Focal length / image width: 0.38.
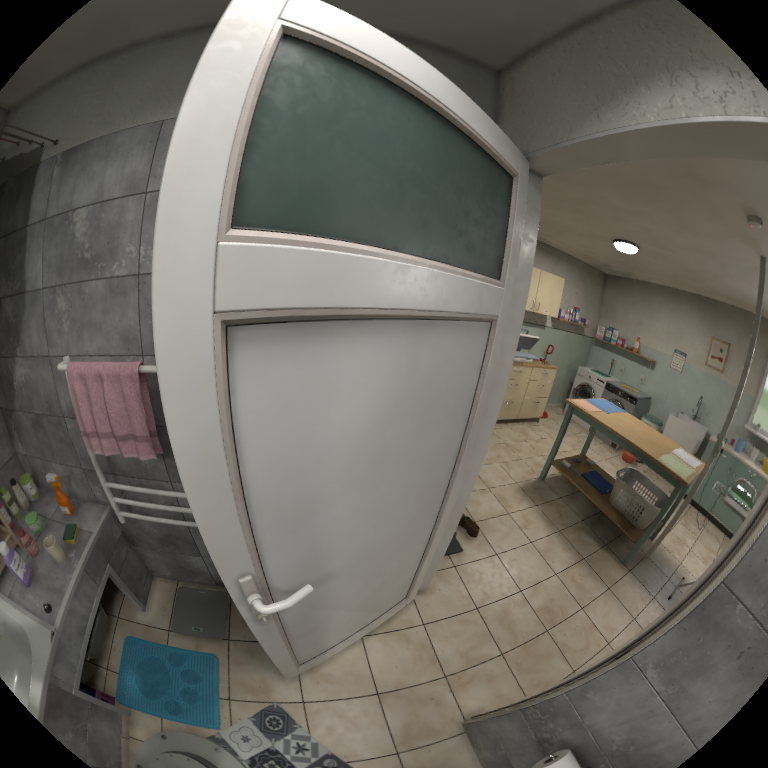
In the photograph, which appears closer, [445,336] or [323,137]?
[323,137]

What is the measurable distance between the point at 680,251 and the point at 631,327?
235.8 centimetres

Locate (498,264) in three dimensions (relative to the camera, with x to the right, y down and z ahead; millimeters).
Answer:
(299, -312, 677)

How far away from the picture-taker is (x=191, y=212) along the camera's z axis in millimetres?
215

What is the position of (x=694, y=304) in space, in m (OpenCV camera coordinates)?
(4.241, -1.086, 2.224)

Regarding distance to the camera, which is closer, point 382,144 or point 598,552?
point 382,144

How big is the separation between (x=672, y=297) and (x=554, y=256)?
1.982 metres

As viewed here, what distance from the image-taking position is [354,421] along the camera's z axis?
51.2 centimetres

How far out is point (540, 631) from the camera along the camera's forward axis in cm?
106.5

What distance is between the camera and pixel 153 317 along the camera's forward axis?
0.230m

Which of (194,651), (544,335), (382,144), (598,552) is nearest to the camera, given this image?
(382,144)

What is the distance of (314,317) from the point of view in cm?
37.6

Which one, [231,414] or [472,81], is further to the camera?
[472,81]

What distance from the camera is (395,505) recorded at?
2.408 feet

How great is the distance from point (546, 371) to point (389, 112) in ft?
12.334

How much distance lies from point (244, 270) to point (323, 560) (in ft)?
2.106

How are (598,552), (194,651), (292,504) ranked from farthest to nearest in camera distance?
(598,552) > (194,651) > (292,504)

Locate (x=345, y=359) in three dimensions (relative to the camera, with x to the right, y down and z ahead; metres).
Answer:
(-0.060, -0.038, 0.449)

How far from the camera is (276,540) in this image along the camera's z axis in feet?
1.567

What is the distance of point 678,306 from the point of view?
2.492 metres

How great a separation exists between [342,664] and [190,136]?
1.743 metres

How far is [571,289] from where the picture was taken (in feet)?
11.975

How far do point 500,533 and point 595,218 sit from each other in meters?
2.695
